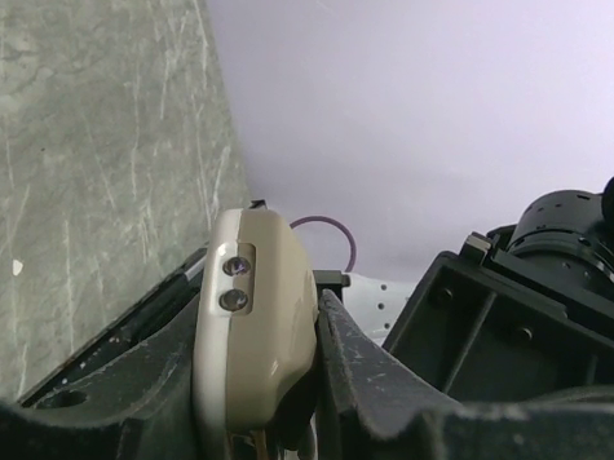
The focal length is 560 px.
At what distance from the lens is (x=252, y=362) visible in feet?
0.312

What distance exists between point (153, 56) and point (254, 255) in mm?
488

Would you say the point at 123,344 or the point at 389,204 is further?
the point at 389,204

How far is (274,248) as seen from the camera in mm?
109

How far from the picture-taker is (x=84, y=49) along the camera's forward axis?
0.436 meters

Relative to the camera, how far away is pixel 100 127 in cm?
44.5

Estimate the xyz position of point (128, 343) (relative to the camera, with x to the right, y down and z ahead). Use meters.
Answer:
(-0.141, 0.090, 0.438)

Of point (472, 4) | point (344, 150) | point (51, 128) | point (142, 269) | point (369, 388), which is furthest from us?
point (344, 150)

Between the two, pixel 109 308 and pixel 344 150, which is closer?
pixel 109 308

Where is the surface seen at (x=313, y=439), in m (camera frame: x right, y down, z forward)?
(0.001, 0.045, 0.120)

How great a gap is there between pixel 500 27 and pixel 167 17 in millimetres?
384

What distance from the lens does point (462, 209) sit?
735 mm

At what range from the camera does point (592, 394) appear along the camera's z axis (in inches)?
7.06

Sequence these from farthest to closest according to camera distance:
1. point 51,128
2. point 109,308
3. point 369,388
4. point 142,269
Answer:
point 142,269 → point 109,308 → point 51,128 → point 369,388

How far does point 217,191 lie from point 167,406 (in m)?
0.589

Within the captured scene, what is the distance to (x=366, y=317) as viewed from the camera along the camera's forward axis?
1.614 ft

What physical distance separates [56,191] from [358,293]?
0.264 metres

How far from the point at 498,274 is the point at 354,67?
0.549 m

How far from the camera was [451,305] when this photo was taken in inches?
8.02

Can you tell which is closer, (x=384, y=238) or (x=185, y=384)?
(x=185, y=384)

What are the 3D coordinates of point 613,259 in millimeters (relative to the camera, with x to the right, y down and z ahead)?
(138, 13, 253)

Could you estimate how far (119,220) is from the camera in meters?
0.456

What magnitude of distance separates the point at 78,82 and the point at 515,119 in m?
0.506
